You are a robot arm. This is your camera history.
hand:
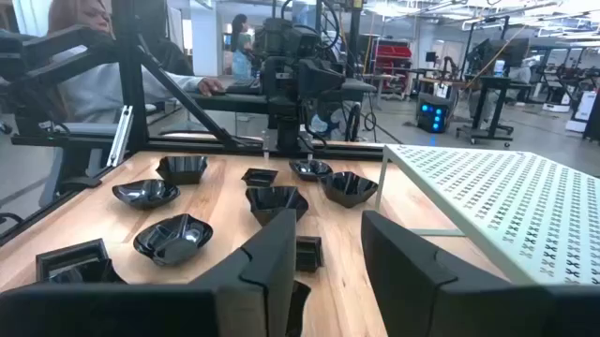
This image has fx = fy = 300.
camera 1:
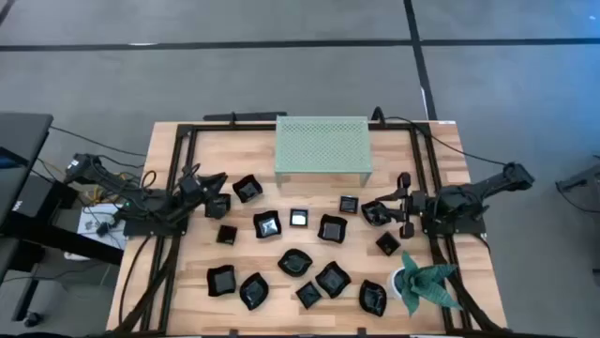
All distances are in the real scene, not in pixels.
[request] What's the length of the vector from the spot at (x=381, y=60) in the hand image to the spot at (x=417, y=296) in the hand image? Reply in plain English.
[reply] It comes to 492.1 cm.
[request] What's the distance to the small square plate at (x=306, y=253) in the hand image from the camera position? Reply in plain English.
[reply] It's about 37.5 cm away.
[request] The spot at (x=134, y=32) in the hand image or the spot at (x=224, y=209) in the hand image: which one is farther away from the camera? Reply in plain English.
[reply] The farther one is the spot at (x=134, y=32) in the hand image.
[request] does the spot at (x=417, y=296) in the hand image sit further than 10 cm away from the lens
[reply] No
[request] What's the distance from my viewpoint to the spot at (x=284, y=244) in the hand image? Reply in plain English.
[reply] Roughly 7.8 cm.
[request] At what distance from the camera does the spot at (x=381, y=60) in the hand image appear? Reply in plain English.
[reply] It's about 452.9 cm away.
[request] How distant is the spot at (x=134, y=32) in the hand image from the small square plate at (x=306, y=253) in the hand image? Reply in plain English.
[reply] Around 60.6 cm.
